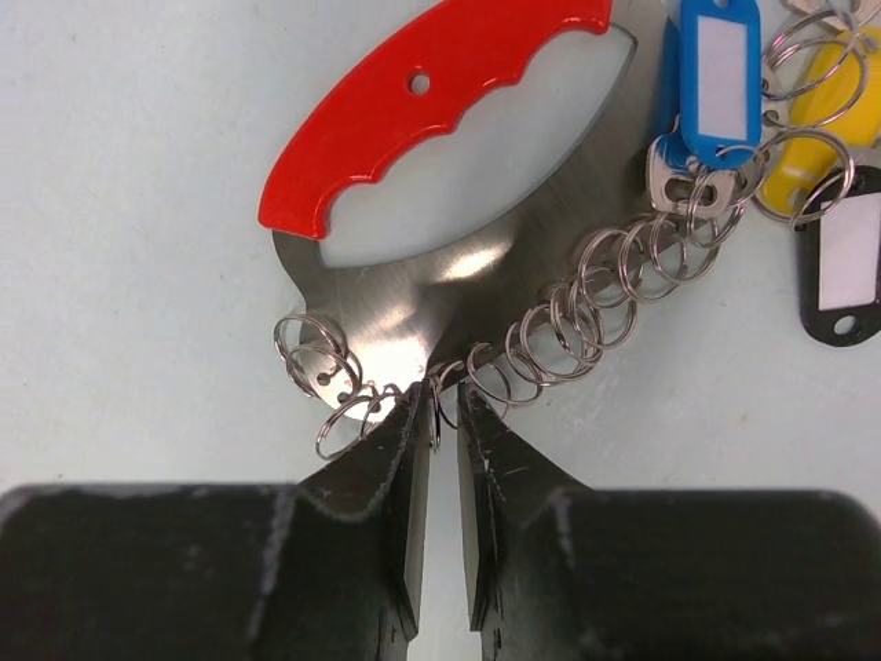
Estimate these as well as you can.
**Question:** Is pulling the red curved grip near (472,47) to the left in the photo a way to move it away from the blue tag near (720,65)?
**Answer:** yes

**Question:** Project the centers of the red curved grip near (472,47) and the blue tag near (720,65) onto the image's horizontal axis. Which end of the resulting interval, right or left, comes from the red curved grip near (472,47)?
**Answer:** left

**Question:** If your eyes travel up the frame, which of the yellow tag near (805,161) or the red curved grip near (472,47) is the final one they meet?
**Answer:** the red curved grip

